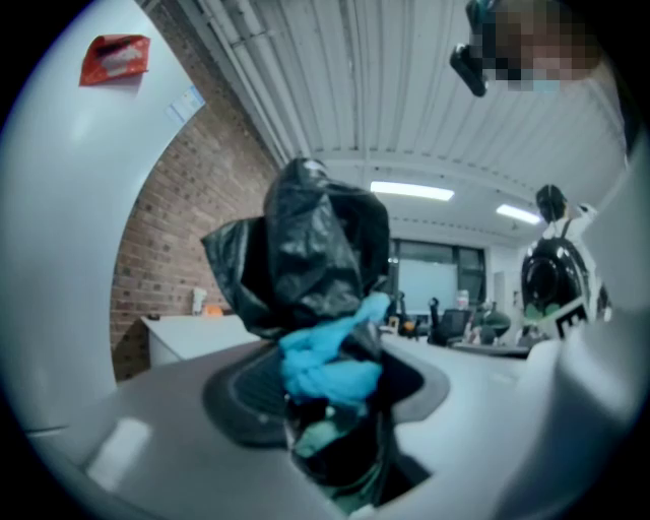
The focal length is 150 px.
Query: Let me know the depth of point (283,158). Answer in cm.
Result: Depth: 157.5 centimeters.
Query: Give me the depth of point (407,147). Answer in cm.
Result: 155.7 centimeters.
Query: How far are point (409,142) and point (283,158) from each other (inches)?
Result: My estimate is 61.3 inches.
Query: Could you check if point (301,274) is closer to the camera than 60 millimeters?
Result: no
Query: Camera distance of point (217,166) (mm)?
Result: Its depth is about 901 millimeters.
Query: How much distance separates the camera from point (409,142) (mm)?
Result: 1476 millimeters or so.
